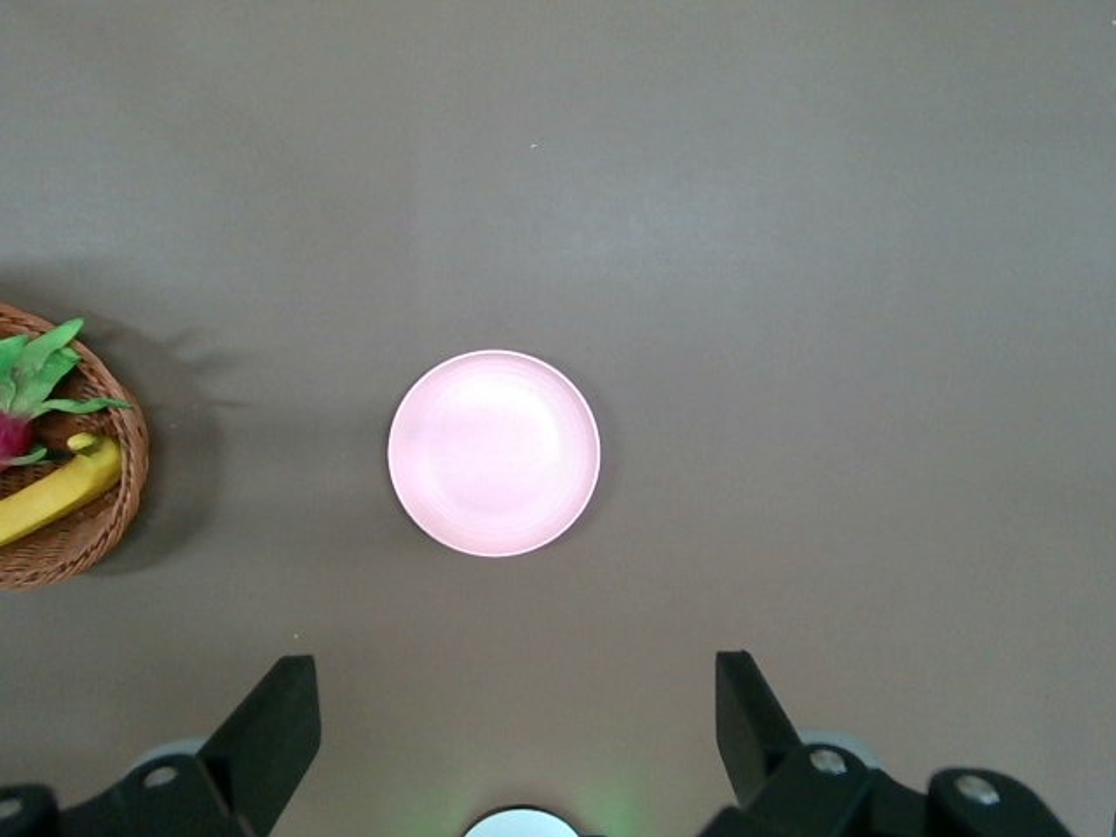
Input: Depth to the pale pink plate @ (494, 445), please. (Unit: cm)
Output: Approximately 65 centimeters.
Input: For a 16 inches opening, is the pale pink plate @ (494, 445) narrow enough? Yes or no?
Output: Yes.
